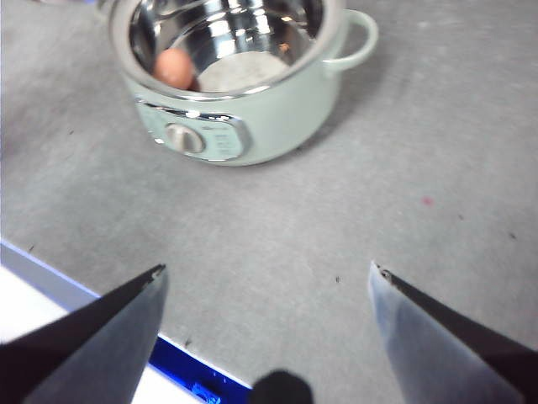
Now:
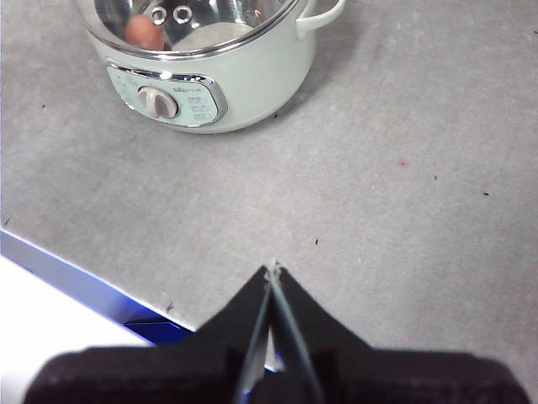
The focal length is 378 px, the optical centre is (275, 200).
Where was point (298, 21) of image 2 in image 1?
[326, 62]
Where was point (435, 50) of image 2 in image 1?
[461, 85]
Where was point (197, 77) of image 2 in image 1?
[225, 116]
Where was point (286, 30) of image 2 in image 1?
[313, 72]
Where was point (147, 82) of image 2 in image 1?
[175, 119]
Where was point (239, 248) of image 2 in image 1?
[259, 283]
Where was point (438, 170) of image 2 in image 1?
[464, 210]
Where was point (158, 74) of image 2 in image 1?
[186, 112]
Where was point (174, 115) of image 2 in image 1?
[200, 150]
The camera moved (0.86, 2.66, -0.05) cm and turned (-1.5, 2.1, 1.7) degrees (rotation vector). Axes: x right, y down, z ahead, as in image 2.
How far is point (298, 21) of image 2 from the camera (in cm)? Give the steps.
Same point in image 1: (326, 62)
Lens distortion: small
Without the rotation = (326, 62) rotated by (1.5, -2.1, -1.7) degrees = (308, 50)
Disparity in y = 50 - 21 = 29 px
Pixels from centre = 50 - 200 = -150 px
Depth = (focal length · move down - pixels from centre · move ahead) / disparity = (378 · 2.66 - (-150) · (-0.05)) / 29 = (1005.48 - 7.5) / 29 = 997.98 / 29 = 34.4 cm
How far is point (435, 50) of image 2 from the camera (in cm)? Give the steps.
Same point in image 1: (461, 85)
Lens distortion: small
Without the rotation = (461, 85) rotated by (1.5, -2.1, -1.7) degrees = (442, 71)
Disparity in y = 71 - 50 = 21 px
Pixels from centre = 71 - 200 = -129 px
Depth = (focal length · move down - pixels from centre · move ahead) / disparity = (378 · 2.66 - (-129) · (-0.05)) / 21 = (1005.48 - 6.45) / 21 = 999.03 / 21 = 47.6 cm
